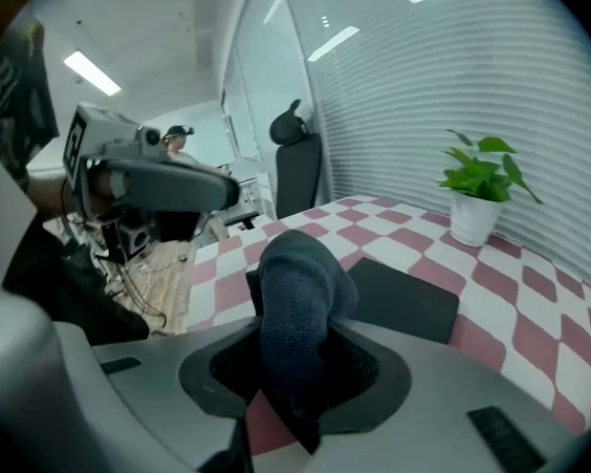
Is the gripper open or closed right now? Closed around a dark fabric item
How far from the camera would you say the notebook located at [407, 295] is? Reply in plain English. Somewhere near 16.4 cm.
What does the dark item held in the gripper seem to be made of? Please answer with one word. Fabric
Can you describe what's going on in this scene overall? A gripper is holding a dark, bunched-up piece of fabric over a table with a pink-and-white checkered covering, where a flat black item and a potted green plant also sit. Behind the table are a black office chair and glass panels with white blinds. On the left, a person in a cap stands in the background of the bright room, and another device is held up closer by.
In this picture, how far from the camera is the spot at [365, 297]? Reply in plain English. It's 17.9 cm away.
